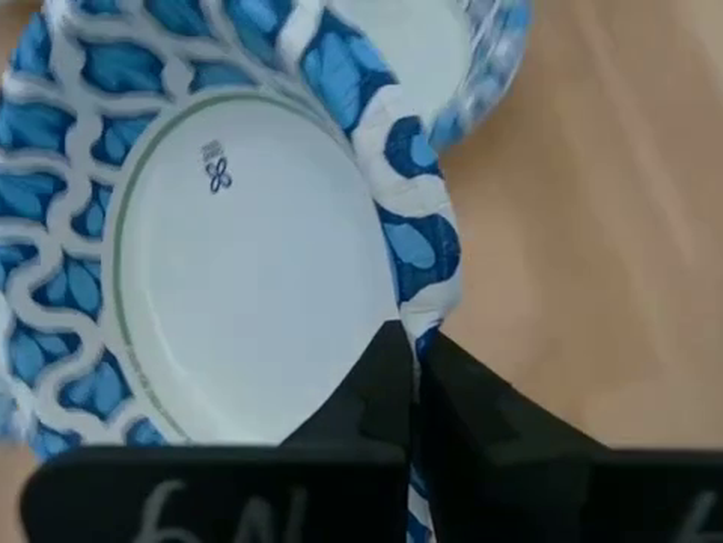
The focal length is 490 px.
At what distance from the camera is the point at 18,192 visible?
5.86 inches

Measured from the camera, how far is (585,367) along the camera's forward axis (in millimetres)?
266

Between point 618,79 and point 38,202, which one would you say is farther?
point 618,79

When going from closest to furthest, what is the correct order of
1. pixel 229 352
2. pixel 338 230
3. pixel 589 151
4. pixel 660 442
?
pixel 338 230 → pixel 229 352 → pixel 660 442 → pixel 589 151

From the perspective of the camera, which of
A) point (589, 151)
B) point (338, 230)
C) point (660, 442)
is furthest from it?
point (589, 151)

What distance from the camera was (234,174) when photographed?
0.496ft

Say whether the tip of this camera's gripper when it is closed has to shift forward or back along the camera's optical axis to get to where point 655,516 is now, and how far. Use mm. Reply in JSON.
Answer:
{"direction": "back", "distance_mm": 74}

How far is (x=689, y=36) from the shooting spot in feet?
1.003

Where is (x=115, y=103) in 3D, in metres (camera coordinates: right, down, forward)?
(-0.078, -0.053, 0.151)

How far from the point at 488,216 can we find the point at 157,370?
0.205 meters

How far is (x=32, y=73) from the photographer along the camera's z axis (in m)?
0.140

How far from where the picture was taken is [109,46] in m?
0.140

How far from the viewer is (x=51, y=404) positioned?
5.90 inches

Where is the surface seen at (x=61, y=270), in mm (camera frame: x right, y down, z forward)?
(-99, 0, 158)

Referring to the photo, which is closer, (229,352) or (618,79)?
(229,352)

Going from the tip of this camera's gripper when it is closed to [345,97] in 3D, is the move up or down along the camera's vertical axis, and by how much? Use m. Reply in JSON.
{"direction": "up", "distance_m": 0.054}

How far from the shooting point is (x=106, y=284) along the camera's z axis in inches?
6.50

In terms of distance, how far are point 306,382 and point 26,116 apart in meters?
0.117

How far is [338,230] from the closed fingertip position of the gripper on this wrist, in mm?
43

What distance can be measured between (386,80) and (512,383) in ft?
0.703

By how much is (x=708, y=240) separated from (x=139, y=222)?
0.967 ft

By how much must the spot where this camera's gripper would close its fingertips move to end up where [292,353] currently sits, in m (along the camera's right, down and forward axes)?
(-0.030, 0.007, 0.037)

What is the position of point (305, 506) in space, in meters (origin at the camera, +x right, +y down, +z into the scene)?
(-0.004, 0.017, 0.034)

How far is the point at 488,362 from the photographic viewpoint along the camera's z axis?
27.2 centimetres

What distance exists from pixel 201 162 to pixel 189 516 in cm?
13.8

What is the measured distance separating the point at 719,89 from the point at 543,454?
0.338 metres

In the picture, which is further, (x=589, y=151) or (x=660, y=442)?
(x=589, y=151)
